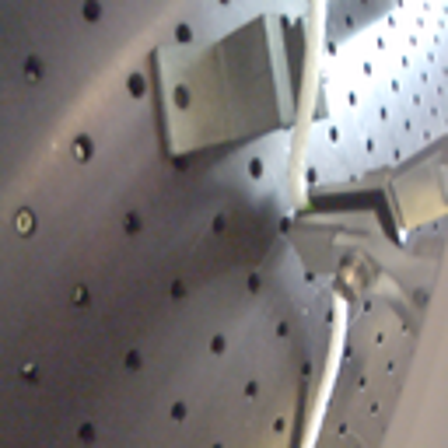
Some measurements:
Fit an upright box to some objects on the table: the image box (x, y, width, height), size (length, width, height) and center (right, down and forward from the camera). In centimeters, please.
metal angle bracket: [150, 14, 154, 144]; [4.8, 3.0, 2.9]; [0.4, -3.6, 12.3] cm

